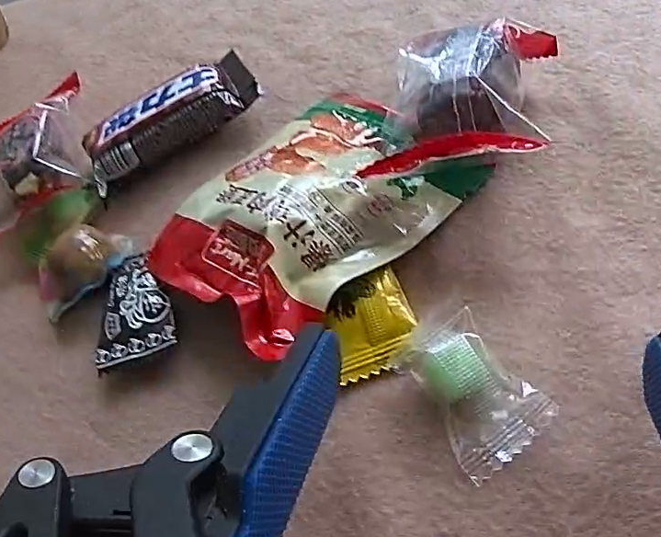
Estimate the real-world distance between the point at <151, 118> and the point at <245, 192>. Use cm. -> Around 6.0 centimetres.
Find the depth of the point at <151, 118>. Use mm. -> I'd estimate 200 millimetres.
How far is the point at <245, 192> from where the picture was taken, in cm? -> I'd say 17.1 centimetres.
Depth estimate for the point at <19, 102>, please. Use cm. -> Roughly 27.8 centimetres from the viewpoint.
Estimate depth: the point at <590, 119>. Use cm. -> Around 17.2 centimetres.
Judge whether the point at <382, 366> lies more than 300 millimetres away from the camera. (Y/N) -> N
